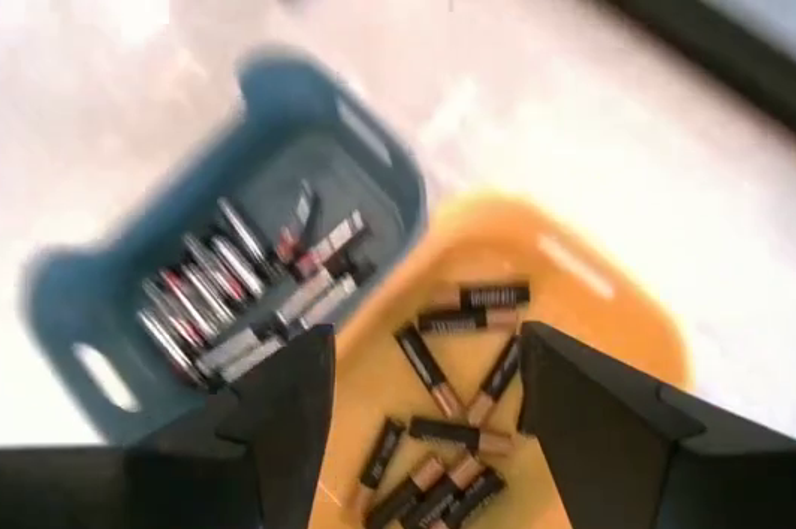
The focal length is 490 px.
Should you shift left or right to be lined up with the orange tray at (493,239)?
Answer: Right, I think.
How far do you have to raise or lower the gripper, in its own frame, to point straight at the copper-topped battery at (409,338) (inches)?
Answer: Move 2.0 inches down.
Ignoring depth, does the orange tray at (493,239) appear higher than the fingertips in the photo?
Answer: Yes.
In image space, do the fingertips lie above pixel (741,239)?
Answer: No.
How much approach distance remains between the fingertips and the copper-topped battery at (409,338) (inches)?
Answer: Looks like 3.7 inches.
